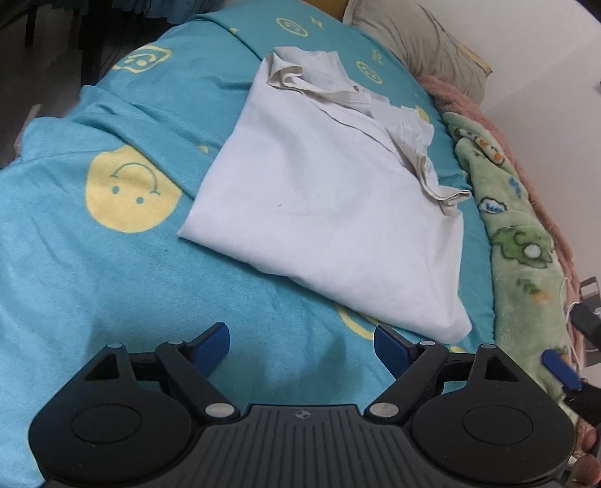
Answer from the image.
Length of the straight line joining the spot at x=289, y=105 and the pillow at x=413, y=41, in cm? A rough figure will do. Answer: 82cm
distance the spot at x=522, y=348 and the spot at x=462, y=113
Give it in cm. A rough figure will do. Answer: 68cm
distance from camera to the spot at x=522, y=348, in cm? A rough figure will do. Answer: 33cm
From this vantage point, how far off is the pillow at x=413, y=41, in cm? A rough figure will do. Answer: 66cm
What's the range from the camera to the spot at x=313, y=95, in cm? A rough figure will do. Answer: 25cm
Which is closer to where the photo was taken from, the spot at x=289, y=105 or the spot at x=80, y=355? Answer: the spot at x=80, y=355
